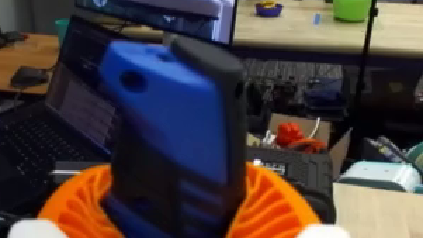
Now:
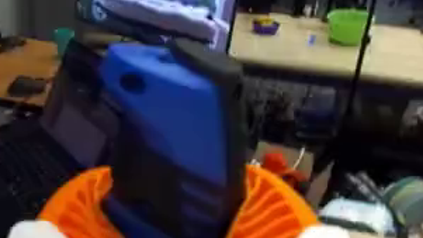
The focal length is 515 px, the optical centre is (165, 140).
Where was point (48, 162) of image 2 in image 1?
[57, 141]
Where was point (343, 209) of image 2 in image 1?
[367, 170]
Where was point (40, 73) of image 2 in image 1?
[41, 64]
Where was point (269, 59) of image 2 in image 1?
[274, 39]
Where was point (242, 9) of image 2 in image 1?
out of view
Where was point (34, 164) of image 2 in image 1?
[42, 143]
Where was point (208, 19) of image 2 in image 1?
out of view
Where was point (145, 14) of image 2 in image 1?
out of view
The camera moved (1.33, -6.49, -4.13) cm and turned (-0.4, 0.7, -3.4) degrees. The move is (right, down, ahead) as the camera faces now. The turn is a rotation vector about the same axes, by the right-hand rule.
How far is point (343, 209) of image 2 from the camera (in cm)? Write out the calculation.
In image 1: (367, 170)
Lens distortion: small
Without the rotation = (367, 170) rotated by (0.4, -0.7, 3.4) degrees = (358, 178)
Disparity in y = 178 - 209 = -31 px
Pixels from centre = 178 - 140 = 38 px
Depth = (focal length × move down - pixels from centre × move ahead) / disparity = (515 × (-6.49) - 38 × (-4.13)) / (-31) = (-3342.35 - (-156.94)) / (-31) = -3185.41 / (-31) = 102.8 cm
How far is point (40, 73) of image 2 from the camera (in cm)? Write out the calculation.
In image 1: (41, 64)
Lens distortion: small
Without the rotation = (41, 64) rotated by (0.4, -0.7, 3.4) degrees = (39, 53)
Disparity in y = 53 - 73 = -20 px
Pixels from centre = 53 - 140 = -87 px
Depth = (focal length × move down - pixels from centre × move ahead) / disparity = (515 × (-6.49) - (-87) × (-4.13)) / (-20) = (-3342.35 - 359.31) / (-20) = -3701.66 / (-20) = 185.1 cm
